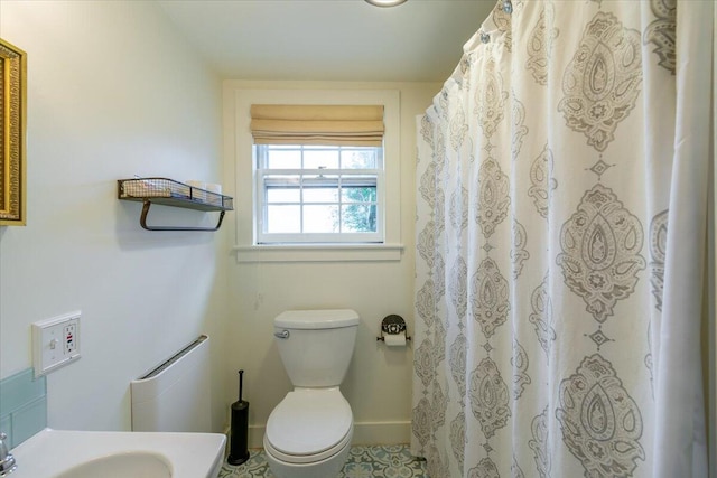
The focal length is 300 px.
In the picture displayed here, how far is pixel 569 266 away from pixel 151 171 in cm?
137

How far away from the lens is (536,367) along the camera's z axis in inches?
29.2

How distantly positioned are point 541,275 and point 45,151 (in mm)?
1253

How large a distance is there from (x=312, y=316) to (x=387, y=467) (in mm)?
933

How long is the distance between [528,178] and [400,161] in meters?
1.20

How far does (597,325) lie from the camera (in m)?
0.57

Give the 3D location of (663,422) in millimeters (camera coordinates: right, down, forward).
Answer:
(443, 266, 438)

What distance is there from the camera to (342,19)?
133 cm

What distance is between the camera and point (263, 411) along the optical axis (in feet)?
6.12

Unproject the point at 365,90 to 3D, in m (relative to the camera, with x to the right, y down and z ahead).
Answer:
(0.05, -0.92, 1.87)

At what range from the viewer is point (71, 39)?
0.83 m

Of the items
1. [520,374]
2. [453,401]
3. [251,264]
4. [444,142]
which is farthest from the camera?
[251,264]

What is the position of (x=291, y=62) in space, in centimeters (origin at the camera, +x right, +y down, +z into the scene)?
(-37, -97, 166)

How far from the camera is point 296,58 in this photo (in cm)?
163

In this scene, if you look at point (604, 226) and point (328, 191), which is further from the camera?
point (328, 191)

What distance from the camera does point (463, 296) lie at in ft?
3.80

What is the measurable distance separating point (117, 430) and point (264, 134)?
1534 millimetres

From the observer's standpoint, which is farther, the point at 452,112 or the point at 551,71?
the point at 452,112

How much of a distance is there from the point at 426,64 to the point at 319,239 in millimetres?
1184

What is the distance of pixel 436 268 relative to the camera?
157 cm

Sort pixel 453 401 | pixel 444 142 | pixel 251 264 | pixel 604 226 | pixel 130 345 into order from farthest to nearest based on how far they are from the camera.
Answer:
1. pixel 251 264
2. pixel 444 142
3. pixel 453 401
4. pixel 130 345
5. pixel 604 226

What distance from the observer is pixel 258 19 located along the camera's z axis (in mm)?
1326

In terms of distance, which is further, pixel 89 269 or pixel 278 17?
pixel 278 17
